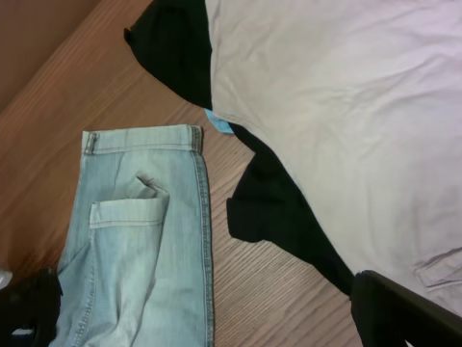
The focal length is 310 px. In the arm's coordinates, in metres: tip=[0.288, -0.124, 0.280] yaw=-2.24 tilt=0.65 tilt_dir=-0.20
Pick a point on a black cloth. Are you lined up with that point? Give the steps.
Black cloth: pixel (270, 216)
Spot straight below the gripper: (283, 236)
Gap right in the image ≈ -0.012 m
Gap up in the image ≈ 0.022 m
Image right, in the arm's axes = (cos(yaw), sin(yaw)) = (cos(-2.24), sin(-2.24)) = (-0.620, -0.784)
Image up, in the arm's axes = (-sin(yaw), cos(yaw)) = (0.784, -0.620)
Move = gap right × image right + gap up × image up = -0.012 × (-0.620, -0.784) + 0.022 × (0.784, -0.620) = (0.025, -0.004) m
Goal = tip + move = (0.288, -0.124) + (0.025, -0.004) = (0.313, -0.128) m
Distance to move = √(0.025² + (-0.004)²) = 0.025 m
Lined up (within 0.02 m)? 0.025 ≥ 0.02, so no
